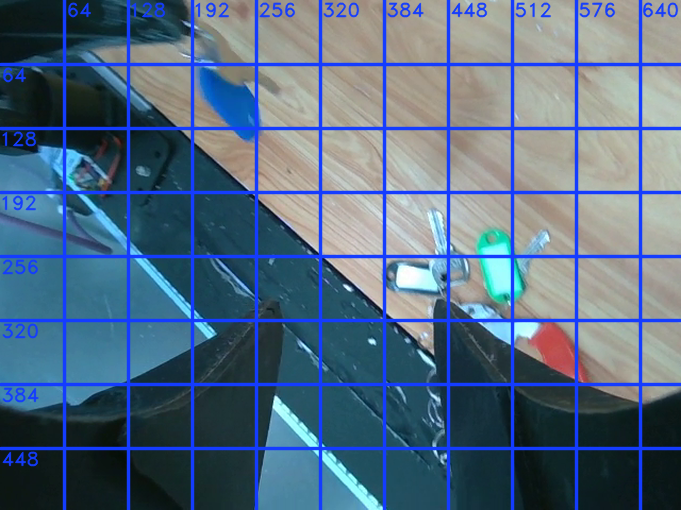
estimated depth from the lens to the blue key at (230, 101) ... 18.0cm
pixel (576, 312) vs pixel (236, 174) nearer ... Pixel (576, 312)
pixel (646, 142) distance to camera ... 25.2cm
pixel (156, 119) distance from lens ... 42.2cm
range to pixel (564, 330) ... 28.1cm
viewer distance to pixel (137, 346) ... 45.7cm
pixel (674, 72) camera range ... 24.3cm
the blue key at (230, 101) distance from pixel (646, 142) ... 23.0cm
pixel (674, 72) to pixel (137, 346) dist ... 48.0cm
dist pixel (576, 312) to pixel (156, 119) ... 38.1cm
